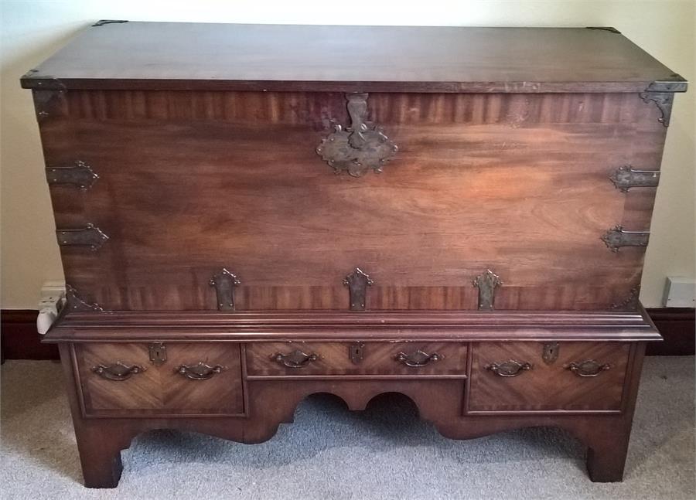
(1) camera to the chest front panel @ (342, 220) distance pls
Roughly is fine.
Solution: about 7ft
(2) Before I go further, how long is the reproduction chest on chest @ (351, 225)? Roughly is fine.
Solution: about 4ft
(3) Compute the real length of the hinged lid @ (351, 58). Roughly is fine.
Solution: about 4ft
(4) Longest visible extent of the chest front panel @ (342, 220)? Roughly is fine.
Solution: about 4ft
